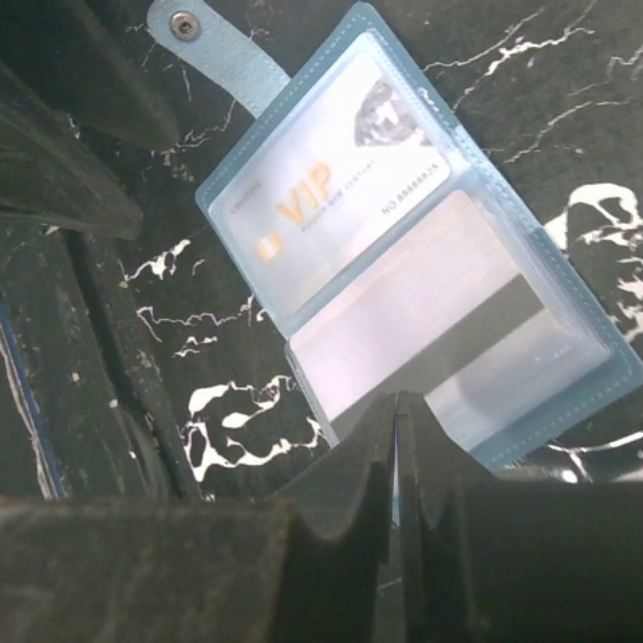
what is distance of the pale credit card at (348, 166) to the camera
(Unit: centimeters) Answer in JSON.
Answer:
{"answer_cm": 20.3}
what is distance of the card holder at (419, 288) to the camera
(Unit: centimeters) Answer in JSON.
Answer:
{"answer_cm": 18.9}
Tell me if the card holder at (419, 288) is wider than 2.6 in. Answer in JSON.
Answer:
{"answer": true}
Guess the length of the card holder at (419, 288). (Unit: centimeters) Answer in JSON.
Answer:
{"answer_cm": 15.6}
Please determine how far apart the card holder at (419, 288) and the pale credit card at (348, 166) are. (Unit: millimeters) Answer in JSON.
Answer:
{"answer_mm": 52}
